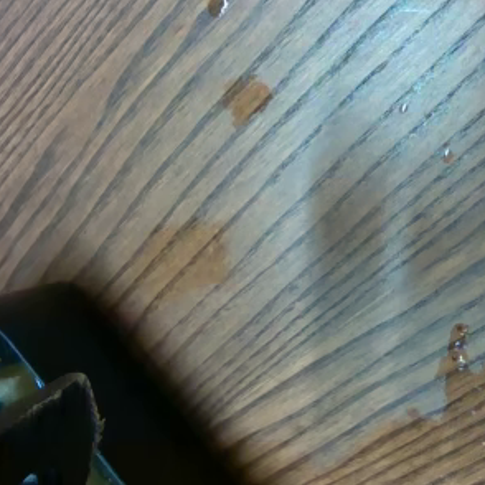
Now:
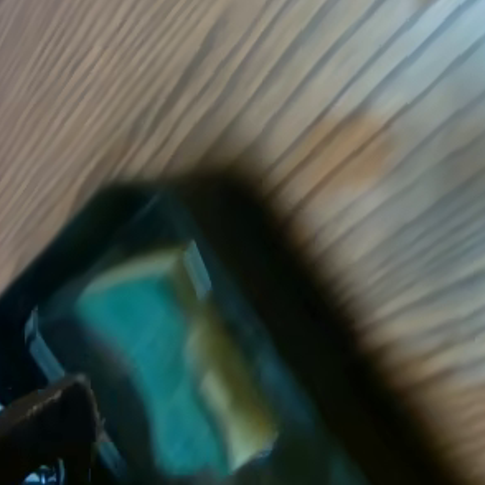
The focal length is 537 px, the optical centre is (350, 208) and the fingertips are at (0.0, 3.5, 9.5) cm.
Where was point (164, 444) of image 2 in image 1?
out of view
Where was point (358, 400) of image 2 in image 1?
out of view
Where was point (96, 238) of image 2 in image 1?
out of view
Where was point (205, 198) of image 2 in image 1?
[46, 313]
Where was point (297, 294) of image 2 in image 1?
[147, 401]
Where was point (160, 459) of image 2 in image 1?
out of view
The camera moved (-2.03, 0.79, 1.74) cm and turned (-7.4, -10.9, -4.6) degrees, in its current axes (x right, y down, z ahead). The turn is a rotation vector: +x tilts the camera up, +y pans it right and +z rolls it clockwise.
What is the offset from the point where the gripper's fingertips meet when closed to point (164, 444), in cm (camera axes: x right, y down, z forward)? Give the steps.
In image 1: out of view, so can't triangulate
Depth by eye ~ 27.1 cm
Right of the camera = (x - centre x) * depth / focal length = (164 - 350) * 27.1 / 537 = -9.4 cm
Down from the camera = (y - centre y) * depth / focal length = (444 - 208) * 27.1 / 537 = 11.9 cm
From the fingertips = (right, down, depth) - fingertips = (-9.4, 11.9, 27.1) - (0.0, 3.5, 9.5) = (-9.4, 8.4, 17.6) cm
Is that point where the fingertips would close? no
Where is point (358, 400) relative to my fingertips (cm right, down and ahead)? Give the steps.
In image 1: out of view, so can't triangulate
Depth by eye ~ 19.2 cm
Right of the camera = (x - centre x) * depth / focal length = (358 - 350) * 19.2 / 537 = 0.3 cm
Down from the camera = (y - centre y) * depth / focal length = (400 - 208) * 19.2 / 537 = 6.9 cm
From the fingertips = (right, down, depth) - fingertips = (0.3, 6.9, 19.2) - (0.0, 3.5, 9.5) = (0.3, 3.4, 9.7) cm
Is that point where the fingertips would close? no
